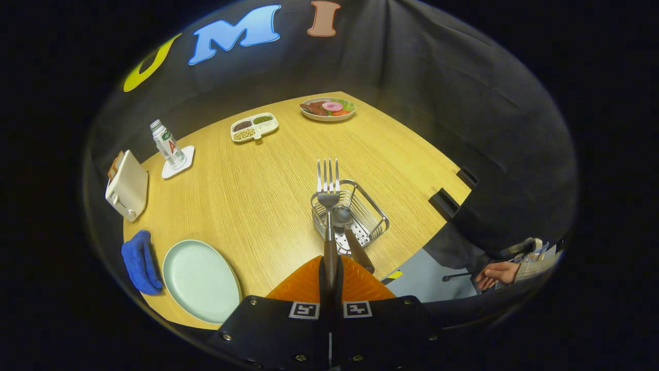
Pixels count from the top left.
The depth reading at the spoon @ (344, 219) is 265 millimeters.
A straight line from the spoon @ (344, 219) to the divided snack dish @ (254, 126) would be 445 millimeters long.
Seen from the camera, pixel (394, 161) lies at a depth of 378 millimeters.
